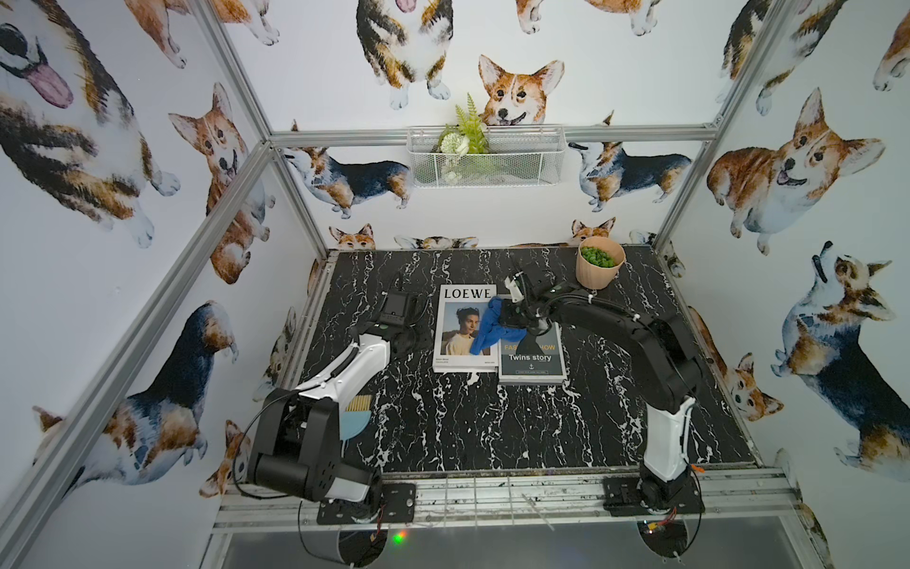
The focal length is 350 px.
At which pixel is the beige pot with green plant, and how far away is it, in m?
(599, 260), 1.053 m
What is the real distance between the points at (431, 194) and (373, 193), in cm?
17.9
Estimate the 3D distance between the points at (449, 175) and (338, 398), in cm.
61.1
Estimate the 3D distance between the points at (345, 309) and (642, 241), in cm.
105.0
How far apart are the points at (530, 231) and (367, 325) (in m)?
0.748
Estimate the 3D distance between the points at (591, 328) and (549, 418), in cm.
34.3
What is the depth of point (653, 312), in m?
1.081
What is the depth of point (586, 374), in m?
0.945
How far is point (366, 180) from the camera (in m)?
1.065
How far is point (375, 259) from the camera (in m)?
1.224
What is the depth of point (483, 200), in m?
1.132
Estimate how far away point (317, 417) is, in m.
0.437
